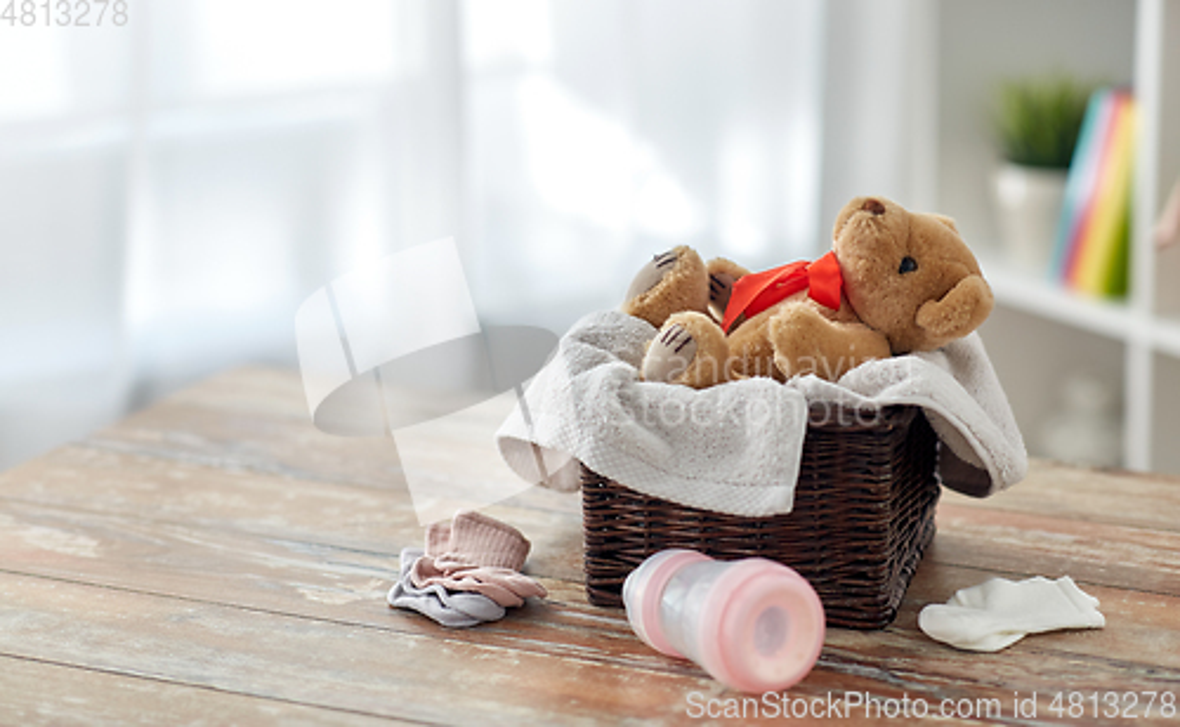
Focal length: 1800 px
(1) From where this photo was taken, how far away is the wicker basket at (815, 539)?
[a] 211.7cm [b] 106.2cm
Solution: b
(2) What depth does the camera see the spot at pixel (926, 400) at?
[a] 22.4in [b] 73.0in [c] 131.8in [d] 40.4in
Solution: d
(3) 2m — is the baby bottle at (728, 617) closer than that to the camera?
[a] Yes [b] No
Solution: a
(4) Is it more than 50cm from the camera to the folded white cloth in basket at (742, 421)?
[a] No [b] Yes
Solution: b
